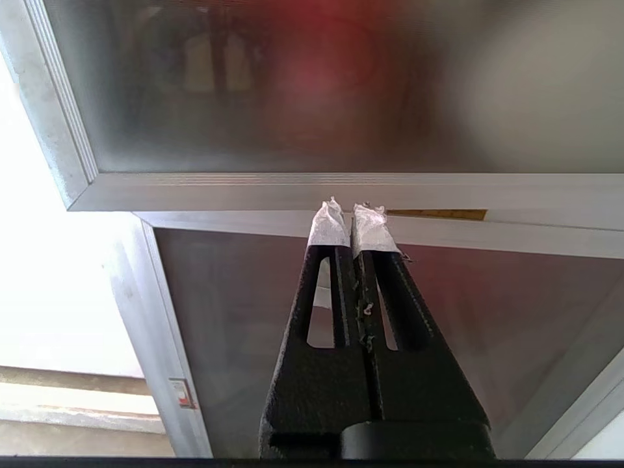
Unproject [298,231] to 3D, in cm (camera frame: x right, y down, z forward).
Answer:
(-1.4, -0.3, 40.6)

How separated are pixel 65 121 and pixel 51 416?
104.5 centimetres

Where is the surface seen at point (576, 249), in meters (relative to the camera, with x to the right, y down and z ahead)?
(0.253, 0.015, 0.400)

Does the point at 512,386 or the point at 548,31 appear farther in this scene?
the point at 512,386

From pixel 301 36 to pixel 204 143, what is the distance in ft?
0.405

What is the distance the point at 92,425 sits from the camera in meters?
1.096

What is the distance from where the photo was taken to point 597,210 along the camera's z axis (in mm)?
370

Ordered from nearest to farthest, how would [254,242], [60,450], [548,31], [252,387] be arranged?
[548,31], [254,242], [252,387], [60,450]

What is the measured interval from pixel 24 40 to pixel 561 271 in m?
0.511

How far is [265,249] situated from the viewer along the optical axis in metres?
0.427

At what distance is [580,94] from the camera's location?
325mm

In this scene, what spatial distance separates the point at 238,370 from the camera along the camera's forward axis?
572 mm

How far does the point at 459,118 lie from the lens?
1.118 feet

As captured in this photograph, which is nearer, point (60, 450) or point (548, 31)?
point (548, 31)

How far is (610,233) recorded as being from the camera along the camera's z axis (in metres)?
0.388

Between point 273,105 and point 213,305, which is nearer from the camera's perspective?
point 273,105

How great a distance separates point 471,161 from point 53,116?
1.171 feet

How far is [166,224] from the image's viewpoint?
1.356 feet

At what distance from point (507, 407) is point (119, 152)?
0.603 metres

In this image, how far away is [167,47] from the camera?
1.032ft

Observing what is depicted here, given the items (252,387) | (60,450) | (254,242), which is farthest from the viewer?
(60,450)

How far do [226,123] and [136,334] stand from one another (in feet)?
1.062

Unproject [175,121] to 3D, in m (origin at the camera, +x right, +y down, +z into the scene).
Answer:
(-0.116, -0.095, 0.352)
